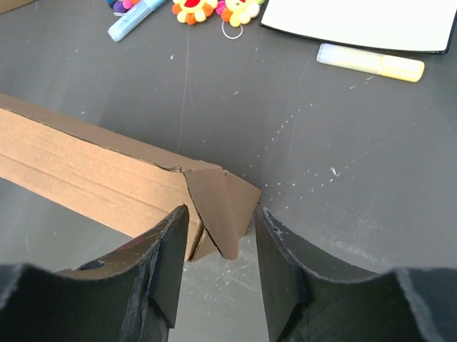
If the box at (123, 182) slid sideways at a constant speed, which way, right or left, would get it out of the photo sooner?
Answer: left
With the camera turning rightward, would whatever is at the centre of the current view leave the shot later or earlier than the blue marker at (118, 35)?
Answer: later
If the image were spun a whole turn in its own plane, would the yellow marker at (393, 67) lie to the right or left of the blue marker at (118, 35)?
Answer: right
Is the horizontal gap from the box at (123, 182) to the left edge bigger than half the image width?
Answer: no
If you slide a sheet of paper up over the printed photo from its bottom edge, which of the yellow marker at (393, 67) or the orange-and-yellow flower toy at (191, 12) gets hidden first?
Answer: the yellow marker
Is the strip of image to the left of the yellow marker at (393, 67) wider than the strip to its right?
Answer: yes
